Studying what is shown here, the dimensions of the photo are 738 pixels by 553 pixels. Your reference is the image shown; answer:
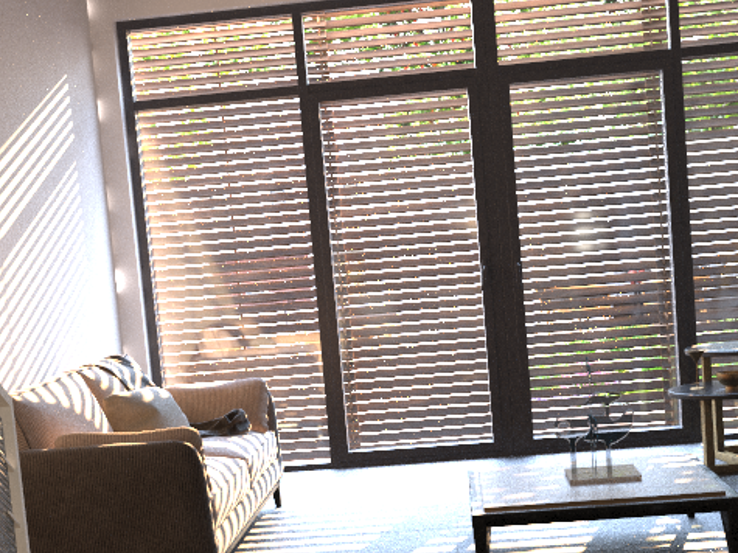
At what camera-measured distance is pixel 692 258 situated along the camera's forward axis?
28.2 feet

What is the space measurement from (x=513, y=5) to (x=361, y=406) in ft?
8.71

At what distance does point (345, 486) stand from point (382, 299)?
1357 millimetres

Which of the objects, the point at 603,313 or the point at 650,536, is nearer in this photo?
the point at 650,536

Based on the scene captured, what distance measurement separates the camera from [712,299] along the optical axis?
8653 mm

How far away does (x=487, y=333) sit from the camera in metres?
8.66

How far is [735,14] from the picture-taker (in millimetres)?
8611

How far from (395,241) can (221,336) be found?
1.27 metres

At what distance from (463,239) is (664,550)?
3.37 meters

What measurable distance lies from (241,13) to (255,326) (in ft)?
6.39

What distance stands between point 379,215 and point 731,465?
8.90 ft

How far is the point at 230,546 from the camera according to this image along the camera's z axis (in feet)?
19.1

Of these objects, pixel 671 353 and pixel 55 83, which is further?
pixel 671 353

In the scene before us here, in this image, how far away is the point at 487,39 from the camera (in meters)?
8.63

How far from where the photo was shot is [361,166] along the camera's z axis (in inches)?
345

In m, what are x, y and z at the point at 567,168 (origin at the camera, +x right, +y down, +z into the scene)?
(1.23, -0.66, 8.69)

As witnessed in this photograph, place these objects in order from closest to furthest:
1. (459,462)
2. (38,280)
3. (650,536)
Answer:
(650,536) → (38,280) → (459,462)

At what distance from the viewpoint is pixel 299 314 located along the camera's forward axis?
8.81 m

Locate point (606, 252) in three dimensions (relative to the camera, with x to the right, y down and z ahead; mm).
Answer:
(1482, -143, 8685)

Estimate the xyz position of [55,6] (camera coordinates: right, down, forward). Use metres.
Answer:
(-1.77, -1.51, 7.93)

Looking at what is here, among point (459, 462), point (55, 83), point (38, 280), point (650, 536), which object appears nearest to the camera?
point (650, 536)

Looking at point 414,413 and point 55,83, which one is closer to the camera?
point 55,83

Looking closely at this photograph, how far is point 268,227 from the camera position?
882 cm
